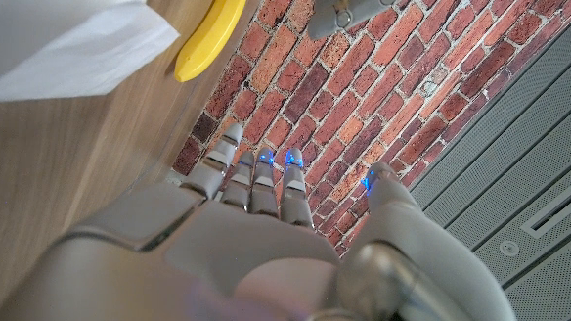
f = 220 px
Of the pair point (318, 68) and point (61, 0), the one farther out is point (318, 68).
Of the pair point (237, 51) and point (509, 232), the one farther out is point (509, 232).
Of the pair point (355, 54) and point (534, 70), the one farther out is point (534, 70).
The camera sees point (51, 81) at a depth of 11.7 cm.
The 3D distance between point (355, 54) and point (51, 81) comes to 70.4 cm.
